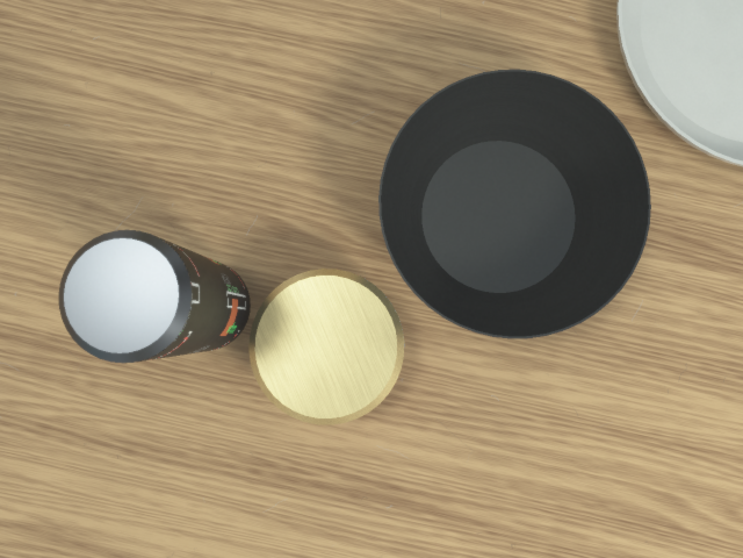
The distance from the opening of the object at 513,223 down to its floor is 4.5 cm.
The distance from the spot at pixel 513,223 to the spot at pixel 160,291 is 21.7 cm.
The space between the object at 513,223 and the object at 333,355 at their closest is 1.7 cm.
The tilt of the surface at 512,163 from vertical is 90 deg.
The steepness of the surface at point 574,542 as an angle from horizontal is 0 deg.
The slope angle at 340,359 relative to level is 0 deg.
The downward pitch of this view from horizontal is 86 deg.
